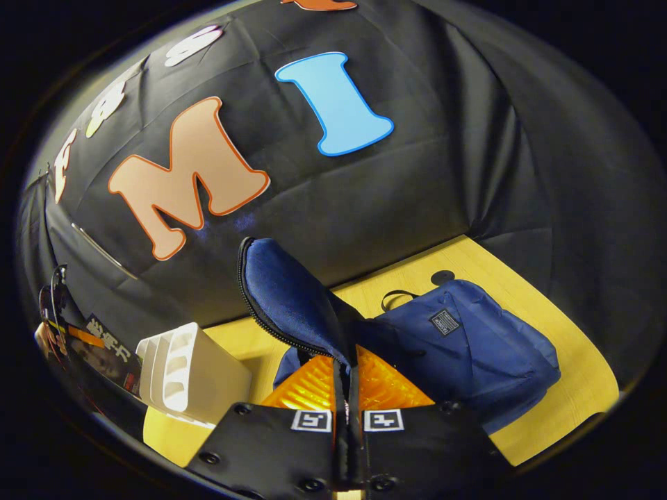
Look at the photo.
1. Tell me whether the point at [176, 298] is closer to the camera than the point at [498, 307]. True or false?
False
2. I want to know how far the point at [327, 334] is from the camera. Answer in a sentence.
Measured from the camera, the point at [327, 334] is 11.3cm away.
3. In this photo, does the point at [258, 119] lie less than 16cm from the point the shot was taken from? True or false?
False
